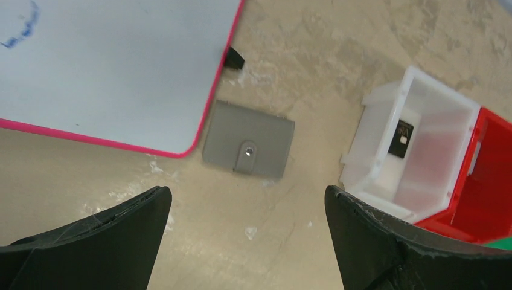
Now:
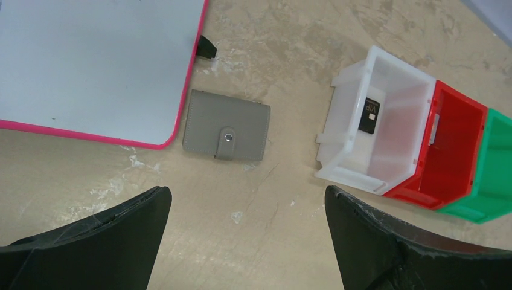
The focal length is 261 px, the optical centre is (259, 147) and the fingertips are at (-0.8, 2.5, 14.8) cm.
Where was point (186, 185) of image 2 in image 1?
[203, 195]
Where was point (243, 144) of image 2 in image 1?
[263, 159]
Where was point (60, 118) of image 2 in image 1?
[83, 124]
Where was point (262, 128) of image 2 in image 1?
[285, 144]
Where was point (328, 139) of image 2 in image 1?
[353, 161]
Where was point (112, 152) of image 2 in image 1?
[133, 157]
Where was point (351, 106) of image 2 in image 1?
[381, 127]
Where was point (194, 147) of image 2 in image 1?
[213, 159]
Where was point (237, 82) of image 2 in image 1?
[263, 95]
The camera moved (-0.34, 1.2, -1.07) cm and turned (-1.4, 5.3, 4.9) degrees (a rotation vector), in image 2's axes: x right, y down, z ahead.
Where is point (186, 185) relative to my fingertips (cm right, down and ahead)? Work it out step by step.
Same point in image 1: (203, 195)
Lens distortion: small, but the point shifts too little to triangulate reliably
Depth by eye ≈ 33.1 cm
Right of the camera = (x − centre x) × depth ÷ focal length = (186 − 259) × 33.1 ÷ 261 = -9.3 cm
Down from the camera = (y − centre y) × depth ÷ focal length = (185 − 147) × 33.1 ÷ 261 = 4.8 cm
From the fingertips = (right, down, depth) − fingertips = (-9.3, 4.8, 33.1) − (-0.8, 2.5, 14.8) = (-8.5, 2.3, 18.3) cm
Is that point where the fingertips would close? no
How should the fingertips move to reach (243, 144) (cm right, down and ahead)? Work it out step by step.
Same point in image 1: (263, 159)
Lens distortion: small
Without the rotation = (263, 159) rotated by (1.4, -5.3, -4.9) degrees = (240, 153)
Disparity in y = 153 − 144 = 9 px, too small to triangulate
Depth by eye ≈ 33.7 cm
Right of the camera = (x − centre x) × depth ÷ focal length = (243 − 259) × 33.7 ÷ 261 = -2.1 cm
Down from the camera = (y − centre y) × depth ÷ focal length = (144 − 147) × 33.7 ÷ 261 = -0.4 cm
From the fingertips = (right, down, depth) − fingertips = (-2.1, -0.4, 33.7) − (-0.8, 2.5, 14.8) = (-1.3, -2.9, 18.9) cm
Is that point where the fingertips would close? no
